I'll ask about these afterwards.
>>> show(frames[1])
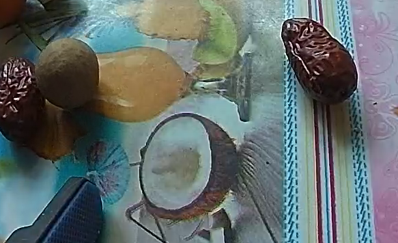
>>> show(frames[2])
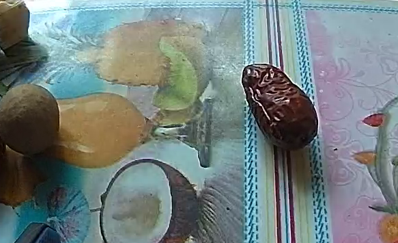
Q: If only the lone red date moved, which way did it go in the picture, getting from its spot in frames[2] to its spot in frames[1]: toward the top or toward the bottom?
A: toward the top
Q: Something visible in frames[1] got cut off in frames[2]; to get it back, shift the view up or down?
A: down
